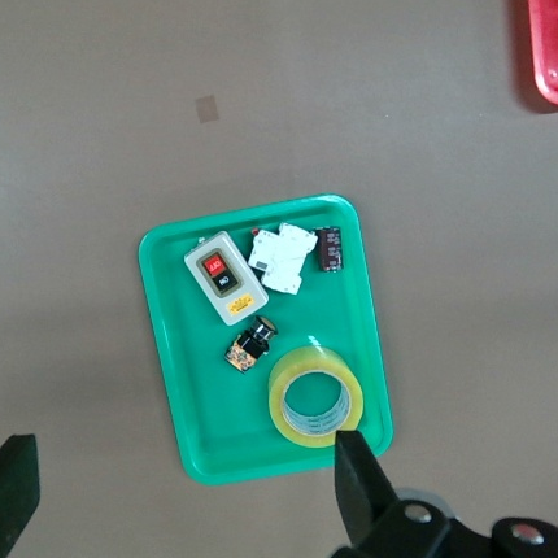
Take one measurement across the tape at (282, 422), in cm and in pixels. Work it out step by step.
Actual size ~ 10.7 cm
Edges: (275, 423), (349, 371)
Apparent size = sqrt((349 - 275)**2 + (423 - 371)**2) = 90 px
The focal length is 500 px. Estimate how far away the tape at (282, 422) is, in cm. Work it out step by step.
Depth = focal length * actual size / apparent size = 500 * 10.7 / 90 = 59.4 cm
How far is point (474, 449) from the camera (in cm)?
63.7
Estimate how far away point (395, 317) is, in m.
0.62
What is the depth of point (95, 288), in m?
0.63
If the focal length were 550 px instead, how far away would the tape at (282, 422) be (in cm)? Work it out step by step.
Depth = focal length * actual size / apparent size = 550 * 10.7 / 90 = 65.4 cm
